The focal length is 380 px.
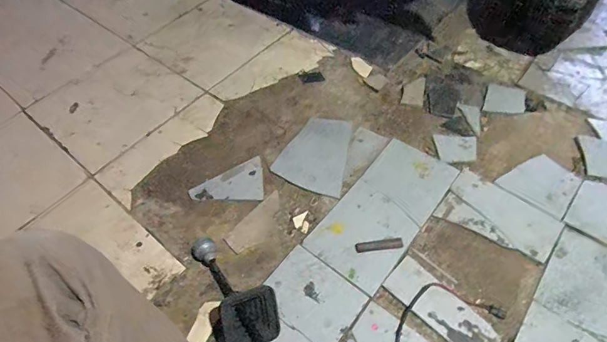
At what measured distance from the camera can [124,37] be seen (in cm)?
123.4

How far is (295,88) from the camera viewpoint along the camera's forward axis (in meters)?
1.110

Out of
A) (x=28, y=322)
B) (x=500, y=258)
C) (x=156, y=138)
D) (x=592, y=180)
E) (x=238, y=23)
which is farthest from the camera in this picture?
(x=238, y=23)

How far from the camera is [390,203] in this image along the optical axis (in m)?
0.876

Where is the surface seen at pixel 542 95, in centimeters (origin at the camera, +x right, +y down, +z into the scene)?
(64.4, -20.3, 102.4)

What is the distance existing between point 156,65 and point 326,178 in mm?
705

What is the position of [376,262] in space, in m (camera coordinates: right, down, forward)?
(0.153, 0.192, 0.798)

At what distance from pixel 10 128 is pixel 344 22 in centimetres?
104.0

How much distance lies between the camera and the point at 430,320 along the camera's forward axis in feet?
2.385

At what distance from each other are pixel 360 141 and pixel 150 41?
78.5 cm

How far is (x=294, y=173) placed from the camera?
0.937 meters

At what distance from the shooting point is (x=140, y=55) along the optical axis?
1.237 meters

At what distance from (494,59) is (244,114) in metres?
0.750

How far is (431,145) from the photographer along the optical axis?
969 mm

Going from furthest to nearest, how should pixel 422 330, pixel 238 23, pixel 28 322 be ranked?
pixel 238 23, pixel 422 330, pixel 28 322

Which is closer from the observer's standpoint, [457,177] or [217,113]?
[457,177]

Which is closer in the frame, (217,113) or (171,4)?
(217,113)

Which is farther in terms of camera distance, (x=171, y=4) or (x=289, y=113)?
(x=171, y=4)

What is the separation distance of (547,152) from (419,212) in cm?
36.5

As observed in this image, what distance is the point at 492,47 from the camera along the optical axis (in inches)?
45.58

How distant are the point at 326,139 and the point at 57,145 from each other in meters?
0.718

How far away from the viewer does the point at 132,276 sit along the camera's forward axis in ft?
2.632

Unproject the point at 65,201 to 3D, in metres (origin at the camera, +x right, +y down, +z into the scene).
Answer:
(-0.583, 0.074, 0.932)
